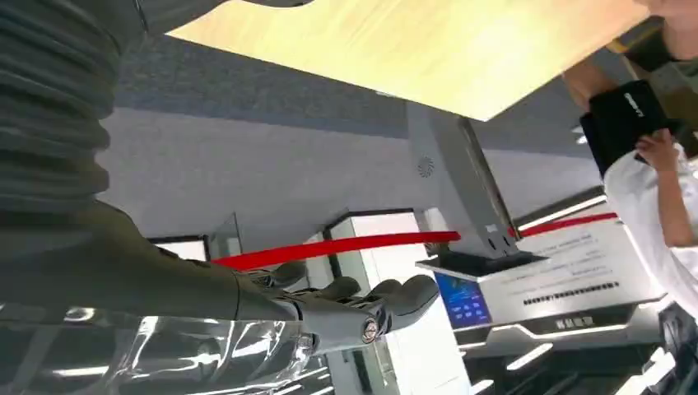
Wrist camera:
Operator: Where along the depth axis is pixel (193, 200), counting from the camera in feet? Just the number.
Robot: 8.1
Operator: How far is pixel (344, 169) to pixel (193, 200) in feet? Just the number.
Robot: 3.6
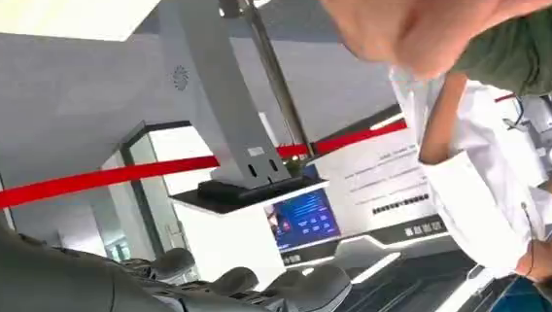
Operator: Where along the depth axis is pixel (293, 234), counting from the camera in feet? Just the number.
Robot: 18.5
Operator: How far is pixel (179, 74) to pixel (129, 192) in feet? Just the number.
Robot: 8.6
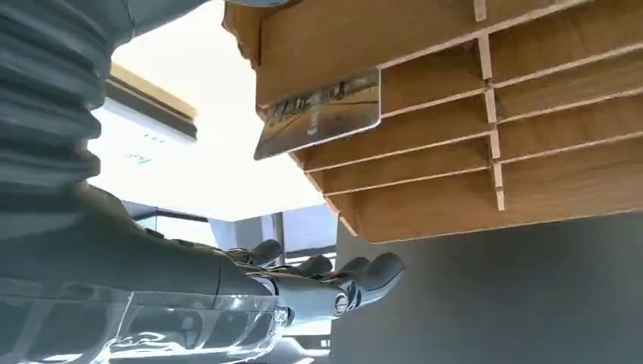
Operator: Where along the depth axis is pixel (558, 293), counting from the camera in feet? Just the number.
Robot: 0.8
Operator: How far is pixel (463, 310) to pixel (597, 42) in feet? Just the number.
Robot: 0.7
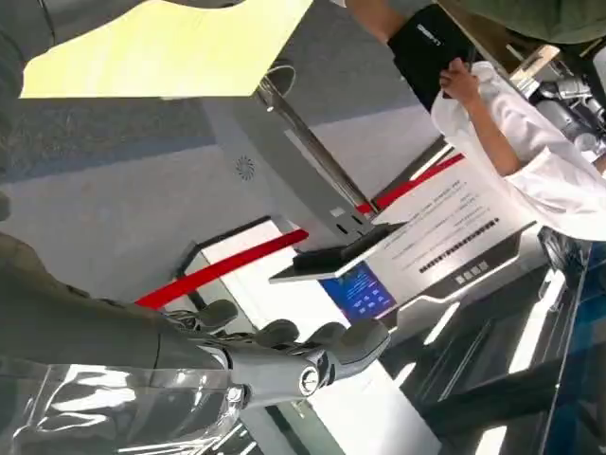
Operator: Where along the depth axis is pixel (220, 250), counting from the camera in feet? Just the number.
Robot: 12.1
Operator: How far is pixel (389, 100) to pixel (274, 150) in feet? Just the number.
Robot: 7.9
